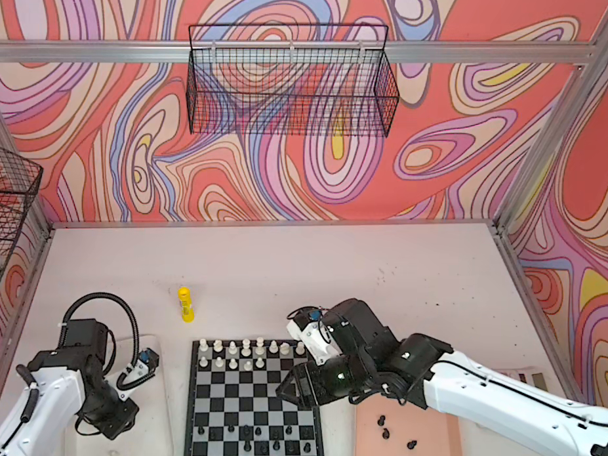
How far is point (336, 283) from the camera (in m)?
1.121
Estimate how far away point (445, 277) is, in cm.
113.5
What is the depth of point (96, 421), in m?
0.760
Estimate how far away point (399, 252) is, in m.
1.202
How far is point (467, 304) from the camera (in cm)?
108.8
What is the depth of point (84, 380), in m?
0.619
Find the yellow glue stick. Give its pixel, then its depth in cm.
(187, 313), 102.7 cm
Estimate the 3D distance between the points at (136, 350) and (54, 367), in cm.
20.0
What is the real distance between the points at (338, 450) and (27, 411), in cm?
56.4
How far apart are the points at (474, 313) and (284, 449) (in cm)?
54.7
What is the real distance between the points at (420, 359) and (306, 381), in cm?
17.8
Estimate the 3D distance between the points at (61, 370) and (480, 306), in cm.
89.6
